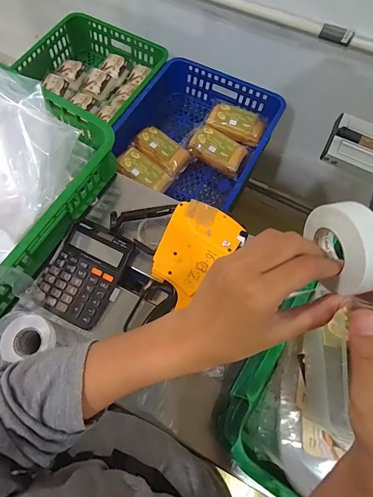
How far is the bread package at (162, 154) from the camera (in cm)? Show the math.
Edges: (139, 131), (184, 168)
Real size ~ 19.0 cm
Size in the image = sqrt((184 - 139)**2 + (168 - 131)**2) = 58 px
Focal length ~ 310 px
Distance from the camera = focal length * real size / size in the image = 310 * 19.0 / 58 = 101.6 cm
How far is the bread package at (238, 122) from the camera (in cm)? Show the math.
Edges: (210, 110), (261, 136)
Real size ~ 19.6 cm
Size in the image = sqrt((261 - 210)**2 + (136 - 110)**2) = 57 px
Distance from the camera = focal length * real size / size in the image = 310 * 19.6 / 57 = 106.6 cm
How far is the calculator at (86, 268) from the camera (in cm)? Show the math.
Edges: (104, 227), (59, 317)
Real size ~ 16.9 cm
Size in the image = sqrt((104 - 59)**2 + (317 - 227)**2) = 101 px
Distance from the camera = focal length * real size / size in the image = 310 * 16.9 / 101 = 51.9 cm
